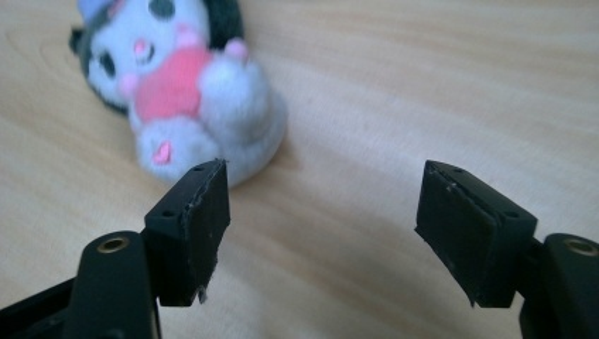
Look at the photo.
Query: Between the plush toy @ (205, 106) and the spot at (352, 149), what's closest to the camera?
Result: The plush toy @ (205, 106)
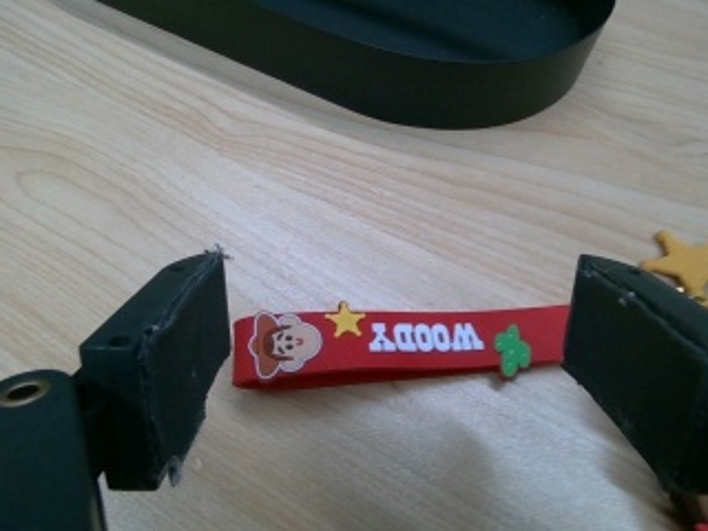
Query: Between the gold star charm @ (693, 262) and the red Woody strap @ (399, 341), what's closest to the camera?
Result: The red Woody strap
